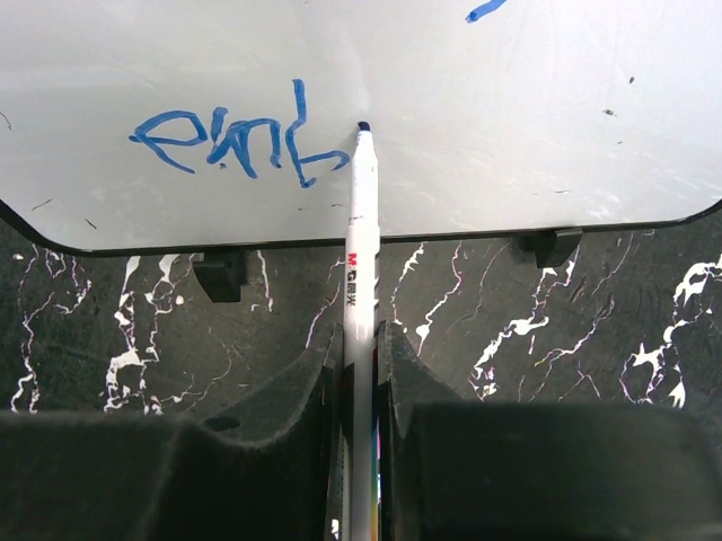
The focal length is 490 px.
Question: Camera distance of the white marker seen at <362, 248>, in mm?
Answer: 140 millimetres

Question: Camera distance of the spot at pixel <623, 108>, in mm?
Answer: 149 millimetres

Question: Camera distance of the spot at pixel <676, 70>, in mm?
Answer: 134 millimetres

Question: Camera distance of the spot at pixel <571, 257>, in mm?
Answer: 260 millimetres

